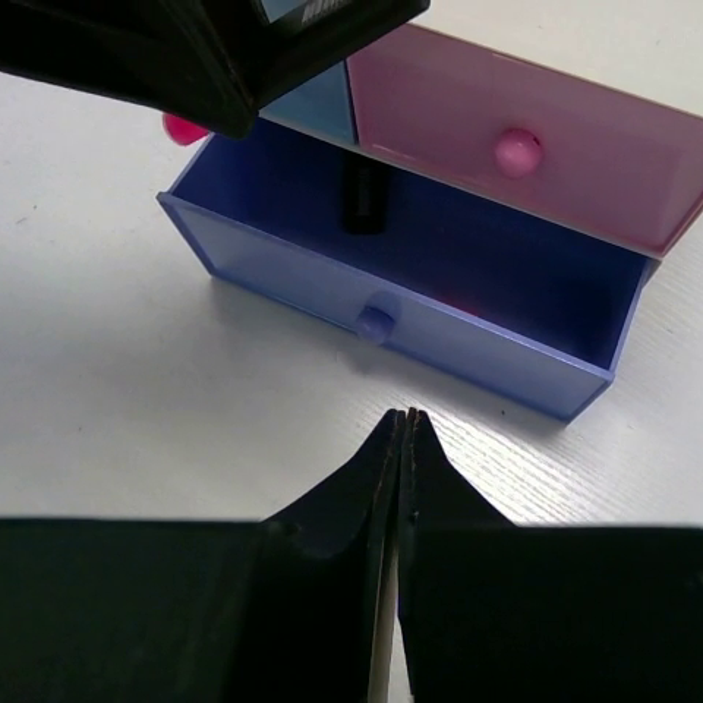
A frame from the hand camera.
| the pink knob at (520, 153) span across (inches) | 0.7 |
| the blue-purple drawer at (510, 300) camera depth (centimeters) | 33.5 |
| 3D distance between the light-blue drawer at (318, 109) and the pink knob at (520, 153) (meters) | 0.099 |
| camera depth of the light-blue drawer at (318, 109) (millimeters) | 259 |
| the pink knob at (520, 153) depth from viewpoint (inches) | 8.8 |
